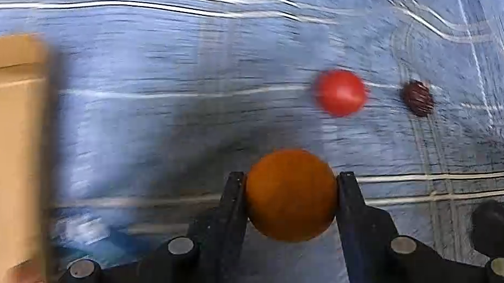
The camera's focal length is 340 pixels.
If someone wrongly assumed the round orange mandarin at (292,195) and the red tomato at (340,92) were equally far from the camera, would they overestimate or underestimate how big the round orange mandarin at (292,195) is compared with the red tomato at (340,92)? overestimate
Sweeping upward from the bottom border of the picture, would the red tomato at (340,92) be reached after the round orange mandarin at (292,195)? yes
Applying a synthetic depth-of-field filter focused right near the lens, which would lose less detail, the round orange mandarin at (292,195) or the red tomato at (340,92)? the round orange mandarin
